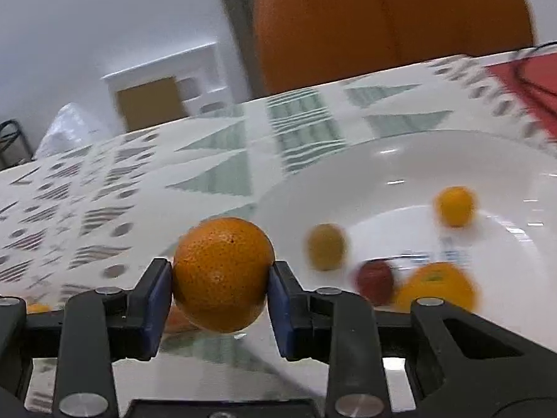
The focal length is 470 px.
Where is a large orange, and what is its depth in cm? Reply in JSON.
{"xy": [225, 257], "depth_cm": 12.5}
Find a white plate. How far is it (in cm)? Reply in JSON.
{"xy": [535, 252], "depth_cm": 20.7}
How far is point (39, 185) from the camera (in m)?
0.52
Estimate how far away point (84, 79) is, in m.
1.82
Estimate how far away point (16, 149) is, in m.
1.93
